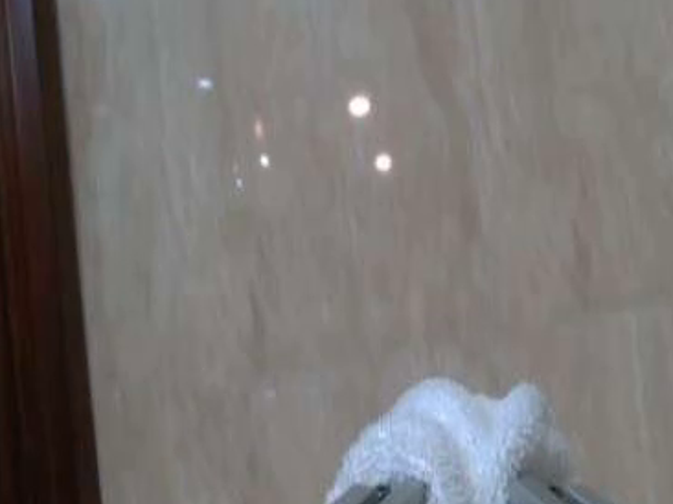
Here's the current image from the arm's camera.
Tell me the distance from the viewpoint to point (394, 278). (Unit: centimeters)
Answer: 37.1
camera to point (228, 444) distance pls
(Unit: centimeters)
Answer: 38.0
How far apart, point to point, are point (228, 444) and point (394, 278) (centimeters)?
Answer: 12.7
